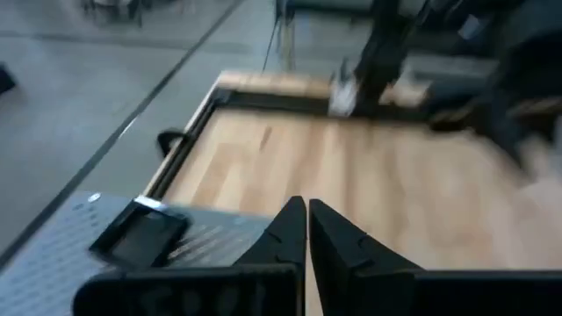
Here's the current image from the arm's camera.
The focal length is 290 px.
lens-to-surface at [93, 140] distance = 6 feet
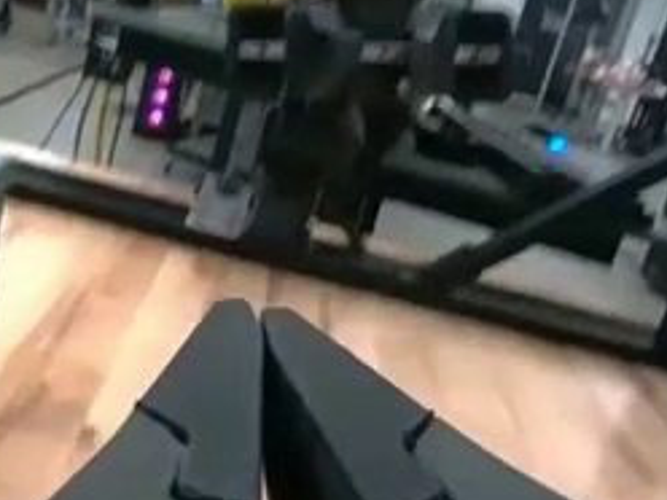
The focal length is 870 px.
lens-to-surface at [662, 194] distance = 3 feet
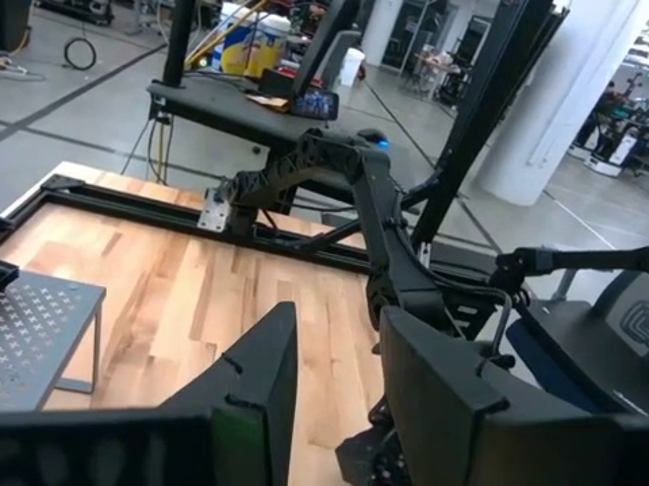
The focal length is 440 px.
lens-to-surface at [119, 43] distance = 9 feet
